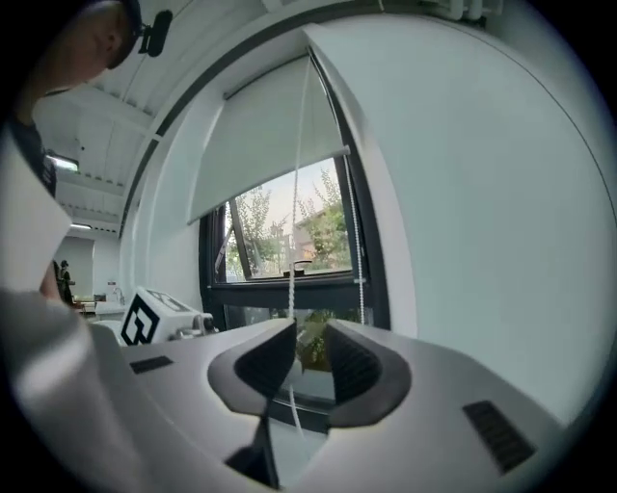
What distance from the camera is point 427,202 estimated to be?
107mm

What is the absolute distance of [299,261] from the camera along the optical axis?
699 mm

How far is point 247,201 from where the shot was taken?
80.2 cm

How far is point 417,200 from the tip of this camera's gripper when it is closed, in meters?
0.142

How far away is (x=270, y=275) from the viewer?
0.767m

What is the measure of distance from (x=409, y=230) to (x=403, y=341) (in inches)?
3.60

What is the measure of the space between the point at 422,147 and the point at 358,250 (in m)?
0.290

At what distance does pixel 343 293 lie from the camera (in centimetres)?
39.8

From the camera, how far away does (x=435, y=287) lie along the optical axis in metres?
0.099

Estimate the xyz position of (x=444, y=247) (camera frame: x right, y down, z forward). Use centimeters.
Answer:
(11.6, 0.0, 9.9)

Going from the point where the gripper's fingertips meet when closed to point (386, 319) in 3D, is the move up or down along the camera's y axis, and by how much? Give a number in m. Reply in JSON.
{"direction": "down", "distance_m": 0.117}

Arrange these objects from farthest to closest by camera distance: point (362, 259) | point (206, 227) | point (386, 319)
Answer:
point (206, 227) > point (362, 259) > point (386, 319)

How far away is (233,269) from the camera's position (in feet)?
2.573

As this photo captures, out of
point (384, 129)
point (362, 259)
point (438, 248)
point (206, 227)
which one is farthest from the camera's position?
point (206, 227)

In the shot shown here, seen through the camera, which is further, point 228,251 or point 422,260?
point 228,251

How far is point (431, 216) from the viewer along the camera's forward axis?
0.105 meters

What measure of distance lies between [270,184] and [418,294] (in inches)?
31.64

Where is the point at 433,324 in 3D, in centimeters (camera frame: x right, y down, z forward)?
(10.7, 6.8, 9.5)

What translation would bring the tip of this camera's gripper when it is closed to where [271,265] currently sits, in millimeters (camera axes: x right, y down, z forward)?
(-204, 42, 654)

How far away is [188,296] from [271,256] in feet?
1.487

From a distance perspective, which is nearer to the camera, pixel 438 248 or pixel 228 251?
pixel 438 248

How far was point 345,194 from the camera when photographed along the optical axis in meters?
0.409

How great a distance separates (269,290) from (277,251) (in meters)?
0.287

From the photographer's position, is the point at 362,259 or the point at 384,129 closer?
the point at 384,129

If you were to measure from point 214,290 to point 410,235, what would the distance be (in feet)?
2.504

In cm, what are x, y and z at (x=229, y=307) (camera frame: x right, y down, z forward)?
(-45.0, 33.5, 71.4)

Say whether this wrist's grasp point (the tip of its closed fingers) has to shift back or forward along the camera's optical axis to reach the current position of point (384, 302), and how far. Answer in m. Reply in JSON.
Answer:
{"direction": "forward", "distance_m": 0.201}
